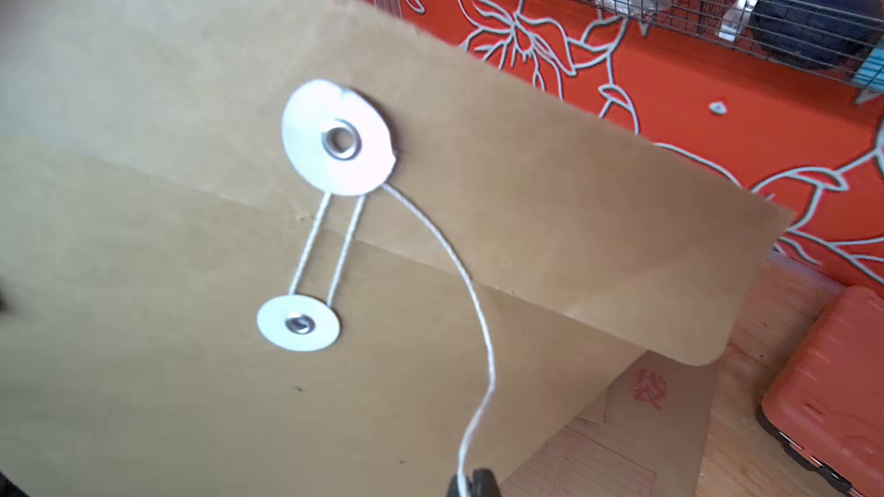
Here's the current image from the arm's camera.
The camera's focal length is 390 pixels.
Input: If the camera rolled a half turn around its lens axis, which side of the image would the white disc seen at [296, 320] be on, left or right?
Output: Right
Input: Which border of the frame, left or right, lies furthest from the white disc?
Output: Right
